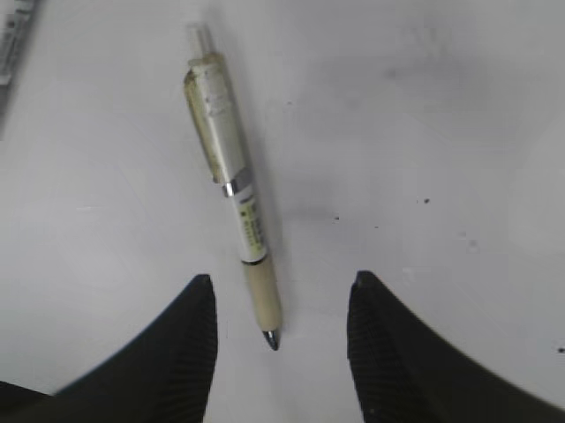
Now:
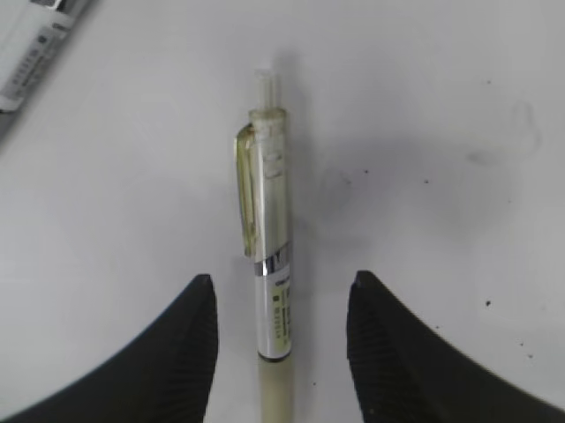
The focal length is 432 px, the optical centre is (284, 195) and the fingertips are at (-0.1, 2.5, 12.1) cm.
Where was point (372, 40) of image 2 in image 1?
out of view
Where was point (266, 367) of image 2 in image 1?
[247, 268]
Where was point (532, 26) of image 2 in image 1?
out of view
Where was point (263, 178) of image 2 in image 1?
[211, 116]
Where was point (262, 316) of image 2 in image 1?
[236, 229]
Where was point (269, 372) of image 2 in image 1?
[251, 272]
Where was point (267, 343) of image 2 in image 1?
[245, 250]
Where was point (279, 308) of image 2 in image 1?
[248, 222]
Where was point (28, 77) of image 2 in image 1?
[9, 56]
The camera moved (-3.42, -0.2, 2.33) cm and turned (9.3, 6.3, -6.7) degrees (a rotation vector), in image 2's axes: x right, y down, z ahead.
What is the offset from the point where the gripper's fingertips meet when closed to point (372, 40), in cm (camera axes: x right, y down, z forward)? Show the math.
Same point in image 1: out of view, so can't triangulate
Depth ≈ 12.3 cm
Right of the camera = (x − centre x) × depth / focal length = (372 − 284) × 12.3 / 432 = 2.5 cm
Down from the camera = (y − centre y) × depth / focal length = (40 − 195) × 12.3 / 432 = -4.4 cm
From the fingertips = (right, down, depth) − fingertips = (2.5, -4.4, 12.3) − (-0.1, 2.5, 12.1) = (2.6, -6.9, 0.2) cm
If I closed now, would that point be between the fingertips? no
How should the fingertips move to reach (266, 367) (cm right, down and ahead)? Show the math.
Same point in image 1: (247, 268)
Lens distortion: small
Without the rotation = (247, 268) rotated by (-9.3, -6.3, 6.7) degrees = (183, 337)
Parallax in x = 183 − 266 = -83 px
Pixels from centre = 183 − 284 = -101 px
Depth = (focal length × move right − pixels from centre × move ahead) / parallax = (432 × (-3.42) − (-101) × 2.33) / (-83) = (-1477.44 − (-235.33)) / (-83) = -1242.11 / (-83) = 15.0 cm
Right of the camera = (x − centre x) × depth / focal length = (266 − 284) × 15.0 / 432 = -0.6 cm
Down from the camera = (y − centre y) × depth / focal length = (367 − 195) × 15.0 / 432 = 6.0 cm
From the fingertips = (right, down, depth) − fingertips = (-0.6, 6.0, 15.0) − (-0.1, 2.5, 12.1) = (-0.5, 3.5, 2.9) cm
If I closed now, would that point be between the fingertips? no
